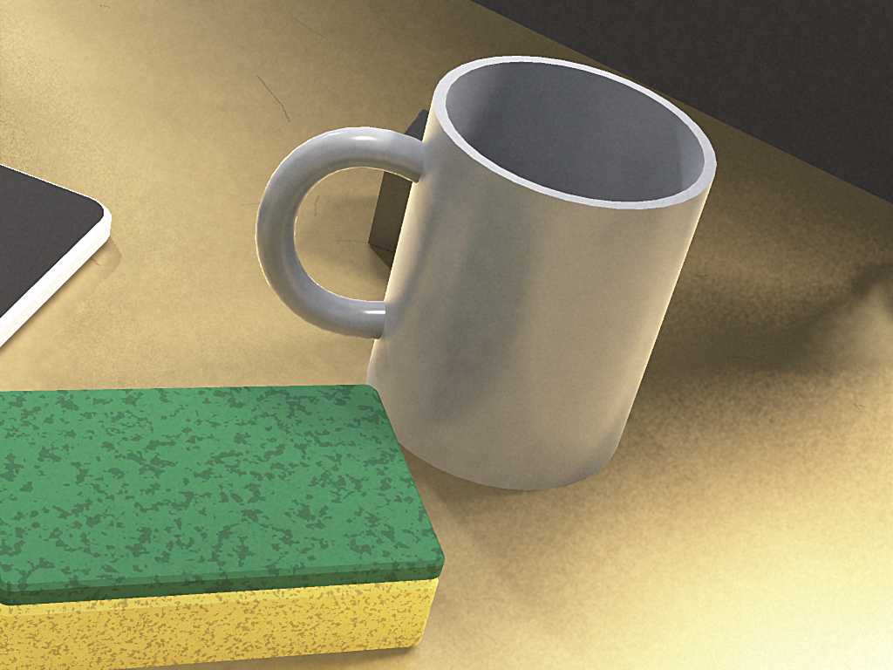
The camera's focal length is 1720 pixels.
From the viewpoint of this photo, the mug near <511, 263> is 40.3 centimeters away.
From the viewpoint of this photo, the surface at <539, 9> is 82.2 centimeters away.
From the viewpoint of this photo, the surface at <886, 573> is 44.7 centimeters away.
